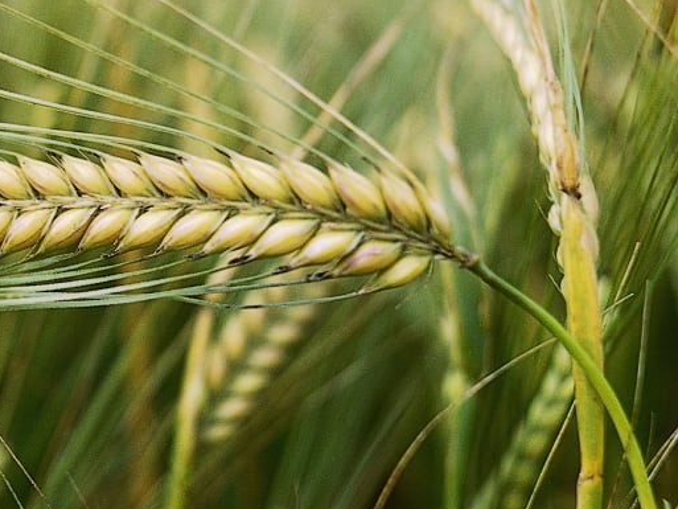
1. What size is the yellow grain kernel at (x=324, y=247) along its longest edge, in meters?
0.010 m
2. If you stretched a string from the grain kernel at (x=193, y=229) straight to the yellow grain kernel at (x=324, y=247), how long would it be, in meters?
0.016 m
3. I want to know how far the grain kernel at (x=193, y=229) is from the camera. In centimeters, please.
16.4 cm
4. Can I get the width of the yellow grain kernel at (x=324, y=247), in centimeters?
0.4 cm
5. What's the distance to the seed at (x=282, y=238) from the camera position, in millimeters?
163 mm
